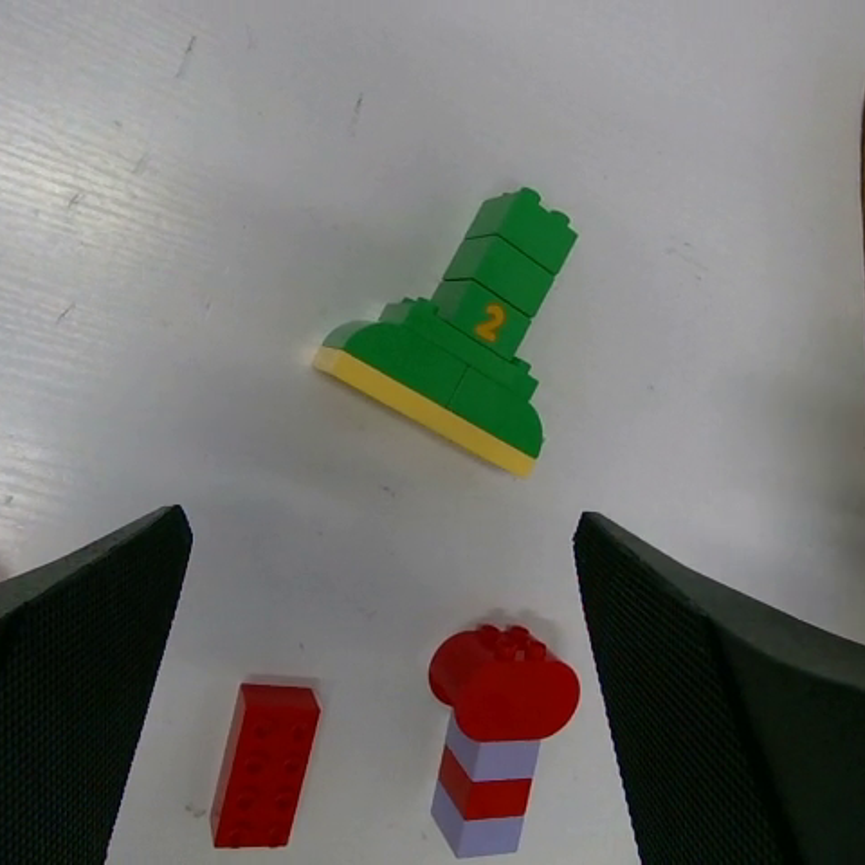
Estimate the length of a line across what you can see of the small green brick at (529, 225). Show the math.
True size ~ 4.0 cm
Endpoints: (481, 205), (572, 244)
Size in the image = sqrt((572 - 481)**2 + (244 - 205)**2) = 99 px
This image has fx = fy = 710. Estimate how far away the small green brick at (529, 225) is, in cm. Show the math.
Distance from the camera = focal length * true size / size in the image = 710 * 4.0 / 99 = 28.7 cm
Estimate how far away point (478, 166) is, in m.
0.29
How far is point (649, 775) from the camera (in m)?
0.10
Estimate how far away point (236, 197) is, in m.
0.26
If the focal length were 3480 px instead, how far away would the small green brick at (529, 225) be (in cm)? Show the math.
Distance from the camera = focal length * true size / size in the image = 3480 * 4.0 / 99 = 140.6 cm
